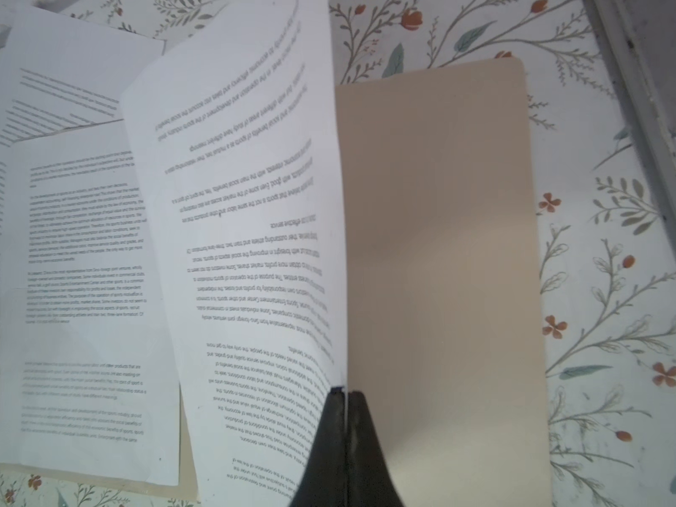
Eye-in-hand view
Seen from the camera, the spot at <414, 153> lies at a depth of 20 centimetres.
Seen from the camera, the spot at <392, 42> lies at a depth of 21 centimetres.
Seen from the camera, the spot at <82, 375> lies at a depth of 27 centimetres.
Seen from the camera, the spot at <513, 312> lies at a depth of 18 centimetres.
